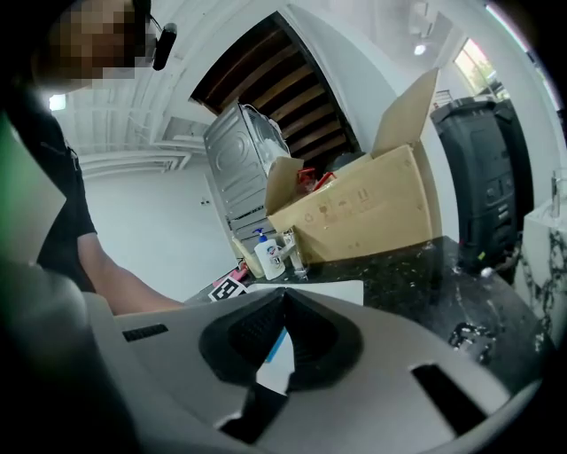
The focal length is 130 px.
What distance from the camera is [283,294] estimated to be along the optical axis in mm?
98

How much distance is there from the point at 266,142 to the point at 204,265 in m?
2.12

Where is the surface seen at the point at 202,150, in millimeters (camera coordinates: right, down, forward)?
(-1485, -1319, 2006)

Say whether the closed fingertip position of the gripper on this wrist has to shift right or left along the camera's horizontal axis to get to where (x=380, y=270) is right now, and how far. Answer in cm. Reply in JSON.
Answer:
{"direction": "right", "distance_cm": 25.8}

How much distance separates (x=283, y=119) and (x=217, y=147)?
3.602 ft

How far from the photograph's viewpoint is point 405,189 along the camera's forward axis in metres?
0.27

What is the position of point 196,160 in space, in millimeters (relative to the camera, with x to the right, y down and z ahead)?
(-1812, -1298, 2288)

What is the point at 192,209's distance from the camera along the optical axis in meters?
2.08

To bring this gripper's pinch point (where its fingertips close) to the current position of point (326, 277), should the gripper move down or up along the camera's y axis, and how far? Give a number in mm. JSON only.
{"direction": "down", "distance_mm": 113}

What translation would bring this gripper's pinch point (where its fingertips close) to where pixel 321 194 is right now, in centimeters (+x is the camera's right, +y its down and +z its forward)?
(11.4, -13.9, 27.6)

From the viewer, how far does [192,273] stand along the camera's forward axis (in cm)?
181.3

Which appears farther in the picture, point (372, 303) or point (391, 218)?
point (391, 218)

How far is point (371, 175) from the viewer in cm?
29.7

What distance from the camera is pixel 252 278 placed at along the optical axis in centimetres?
55.6

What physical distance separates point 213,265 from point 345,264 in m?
2.35

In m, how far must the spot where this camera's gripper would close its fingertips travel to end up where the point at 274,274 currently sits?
0.41

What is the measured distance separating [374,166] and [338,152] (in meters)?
2.27

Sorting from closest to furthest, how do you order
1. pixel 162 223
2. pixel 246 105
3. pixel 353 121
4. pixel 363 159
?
pixel 363 159 → pixel 246 105 → pixel 353 121 → pixel 162 223

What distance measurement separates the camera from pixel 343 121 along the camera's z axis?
1.57 meters

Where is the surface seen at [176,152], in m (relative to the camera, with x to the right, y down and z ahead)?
(-1.672, -1.105, 1.583)

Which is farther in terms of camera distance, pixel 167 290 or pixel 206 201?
pixel 206 201

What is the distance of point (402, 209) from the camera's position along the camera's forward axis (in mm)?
294

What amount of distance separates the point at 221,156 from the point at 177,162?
1672mm

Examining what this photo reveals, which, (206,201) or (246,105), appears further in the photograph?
(206,201)

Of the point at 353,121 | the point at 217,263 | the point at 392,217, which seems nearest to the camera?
the point at 392,217

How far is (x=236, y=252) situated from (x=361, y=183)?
2690mm

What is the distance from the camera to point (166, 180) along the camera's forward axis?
5.803 feet
